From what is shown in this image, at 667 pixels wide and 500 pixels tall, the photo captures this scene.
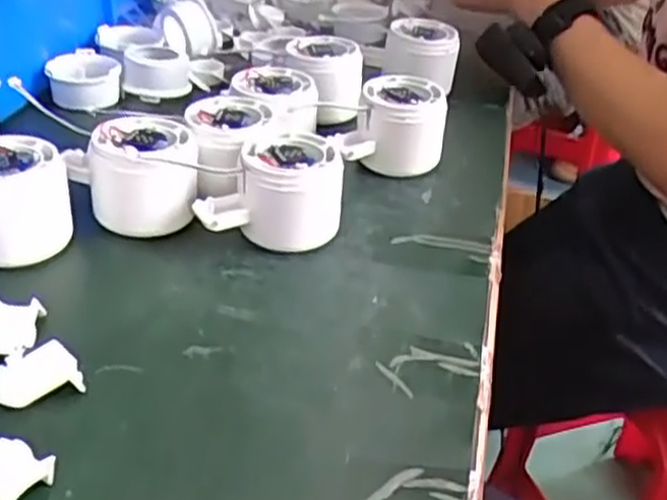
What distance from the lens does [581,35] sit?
667 mm

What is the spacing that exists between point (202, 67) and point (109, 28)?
0.266 ft

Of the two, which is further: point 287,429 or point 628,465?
point 628,465

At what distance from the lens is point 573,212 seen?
877 millimetres

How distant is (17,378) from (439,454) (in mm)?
183

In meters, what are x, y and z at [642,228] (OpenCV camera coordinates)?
(0.313, -0.022, 0.801)

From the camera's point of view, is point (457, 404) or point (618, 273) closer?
point (457, 404)

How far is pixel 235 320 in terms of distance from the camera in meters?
0.400

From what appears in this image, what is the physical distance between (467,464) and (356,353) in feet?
0.262

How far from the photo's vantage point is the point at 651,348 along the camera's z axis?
0.779 m

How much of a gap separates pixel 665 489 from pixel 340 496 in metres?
0.653

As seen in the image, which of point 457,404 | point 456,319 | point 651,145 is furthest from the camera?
point 651,145

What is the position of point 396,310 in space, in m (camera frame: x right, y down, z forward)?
(0.032, 0.031, 0.407)

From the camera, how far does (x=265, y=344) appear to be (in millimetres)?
382

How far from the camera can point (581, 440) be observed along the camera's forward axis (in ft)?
4.397

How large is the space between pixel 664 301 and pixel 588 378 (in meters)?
0.110

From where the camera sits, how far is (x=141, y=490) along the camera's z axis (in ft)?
1.016

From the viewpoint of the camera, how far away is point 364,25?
0.739 m

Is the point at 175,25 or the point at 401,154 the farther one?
the point at 175,25

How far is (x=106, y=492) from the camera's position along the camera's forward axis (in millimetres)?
307

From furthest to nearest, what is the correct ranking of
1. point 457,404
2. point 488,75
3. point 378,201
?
point 488,75, point 378,201, point 457,404

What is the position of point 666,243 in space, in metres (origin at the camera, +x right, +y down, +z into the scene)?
(0.332, -0.007, 0.787)

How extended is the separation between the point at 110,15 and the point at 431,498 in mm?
505
